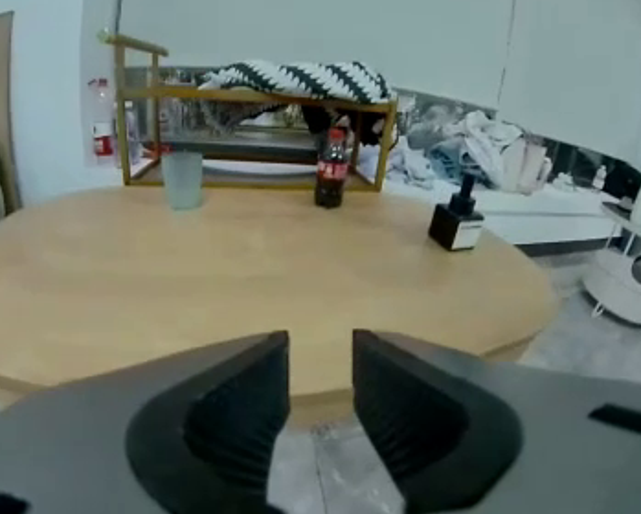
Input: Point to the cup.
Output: <186, 177>
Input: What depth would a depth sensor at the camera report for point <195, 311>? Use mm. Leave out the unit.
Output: 297
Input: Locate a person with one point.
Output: Not in this picture.
